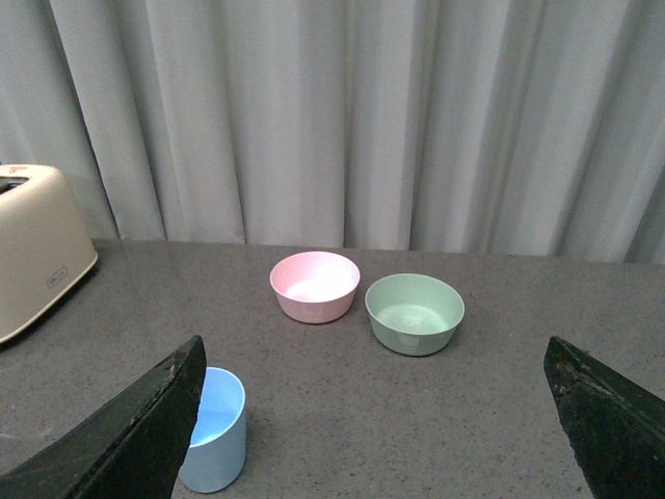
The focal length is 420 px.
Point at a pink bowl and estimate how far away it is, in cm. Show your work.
Position in the image: (315, 283)
Opposite edges: (272, 287), (355, 287)
Size in pixels = 355 − 272 = 83 px
Actual size ≈ 11.3 cm
Depth = focal length × actual size ÷ size in pixels = 420 × 11.3 ÷ 83 = 57.2 cm
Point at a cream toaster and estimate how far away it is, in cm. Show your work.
Position in the image: (47, 250)
Opposite edges: (48, 166), (48, 308)
Size in pixels = 308 − 166 = 142 px
Actual size ≈ 19.2 cm
Depth = focal length × actual size ÷ size in pixels = 420 × 19.2 ÷ 142 = 56.8 cm
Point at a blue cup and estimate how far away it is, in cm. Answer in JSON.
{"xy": [213, 463], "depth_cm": 32.1}
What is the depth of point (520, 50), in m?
0.569
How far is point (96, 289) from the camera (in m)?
0.608
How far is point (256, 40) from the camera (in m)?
0.557
